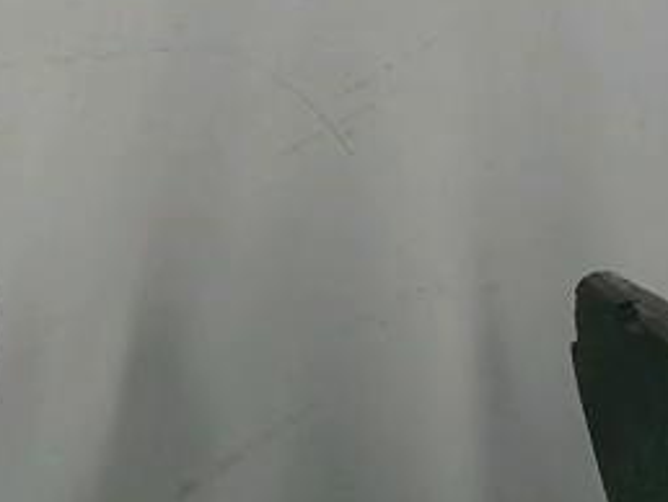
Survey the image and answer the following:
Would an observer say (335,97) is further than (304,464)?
Yes

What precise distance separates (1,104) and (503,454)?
13.6 cm

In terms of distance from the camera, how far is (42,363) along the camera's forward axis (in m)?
0.21

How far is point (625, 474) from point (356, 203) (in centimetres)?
10.1

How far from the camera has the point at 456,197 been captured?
218mm

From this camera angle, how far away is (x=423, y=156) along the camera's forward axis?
0.22 metres

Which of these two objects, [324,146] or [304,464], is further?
[324,146]

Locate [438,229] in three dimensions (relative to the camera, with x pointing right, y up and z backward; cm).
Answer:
(2.2, 0.5, -21.5)

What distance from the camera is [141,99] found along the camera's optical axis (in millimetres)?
230

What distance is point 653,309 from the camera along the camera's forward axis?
0.418ft

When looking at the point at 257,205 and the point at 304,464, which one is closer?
the point at 304,464

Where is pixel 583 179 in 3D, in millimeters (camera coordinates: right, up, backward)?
(53, 15, -218)

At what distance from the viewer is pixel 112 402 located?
8.04 inches

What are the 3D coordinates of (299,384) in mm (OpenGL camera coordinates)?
(-7, -26, -204)

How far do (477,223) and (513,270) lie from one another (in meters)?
0.01

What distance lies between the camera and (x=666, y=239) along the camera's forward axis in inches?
8.36

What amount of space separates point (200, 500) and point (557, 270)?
8.5 cm

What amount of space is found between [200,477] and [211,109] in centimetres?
8.2

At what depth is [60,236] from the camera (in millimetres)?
218

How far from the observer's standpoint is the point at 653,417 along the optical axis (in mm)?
121

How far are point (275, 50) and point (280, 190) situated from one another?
0.119 feet
